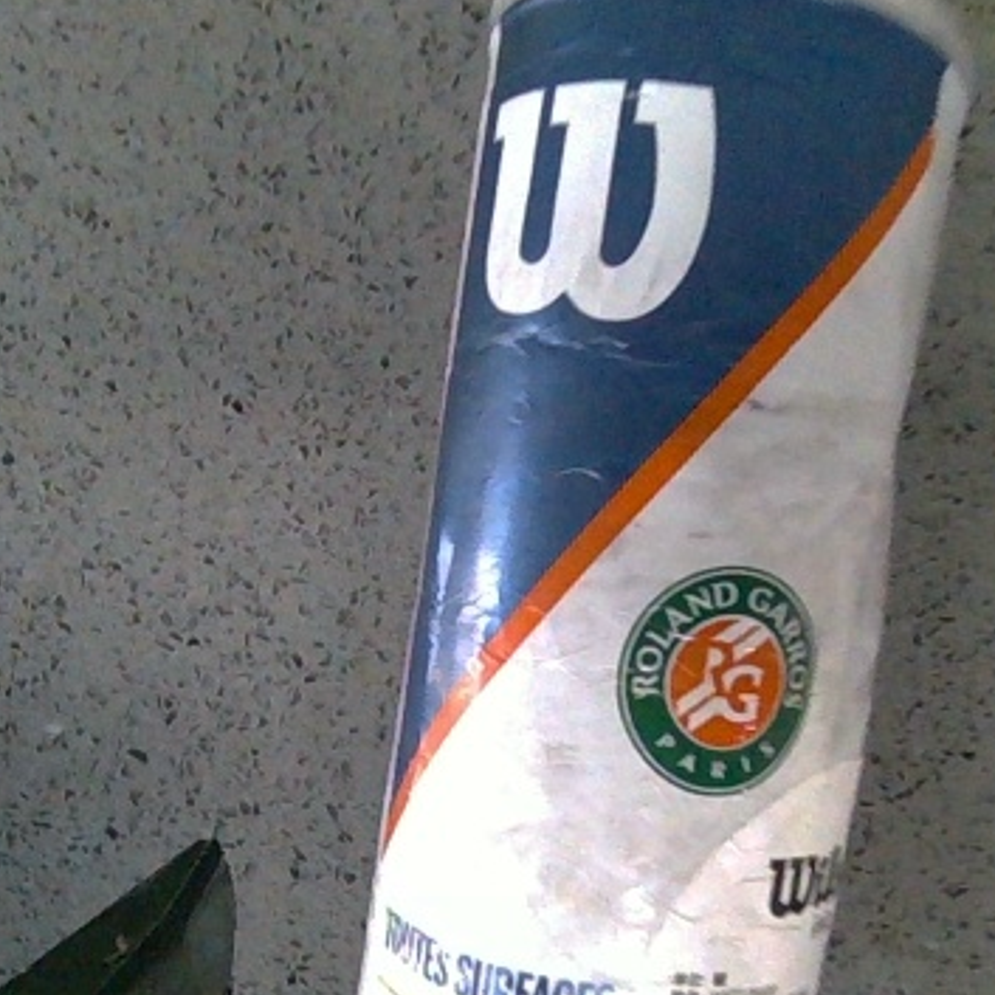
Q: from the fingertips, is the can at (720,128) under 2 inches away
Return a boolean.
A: false
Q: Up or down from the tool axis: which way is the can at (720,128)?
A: up
